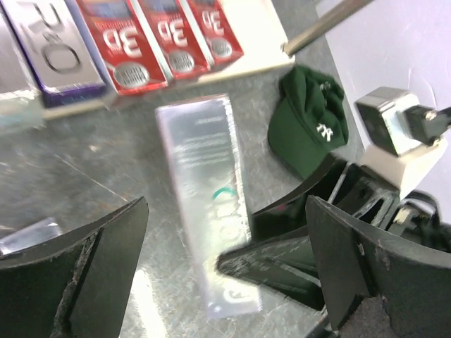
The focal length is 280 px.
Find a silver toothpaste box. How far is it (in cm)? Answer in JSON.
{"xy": [196, 128], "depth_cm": 16.7}
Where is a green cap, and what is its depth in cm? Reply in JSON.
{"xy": [307, 123], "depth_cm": 50.5}
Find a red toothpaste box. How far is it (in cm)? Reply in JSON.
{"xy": [207, 12], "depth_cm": 34.0}
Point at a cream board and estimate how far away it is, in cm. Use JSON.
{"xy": [254, 21], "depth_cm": 45.3}
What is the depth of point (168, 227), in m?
0.361
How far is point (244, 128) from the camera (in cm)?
47.7
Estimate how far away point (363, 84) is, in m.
0.708
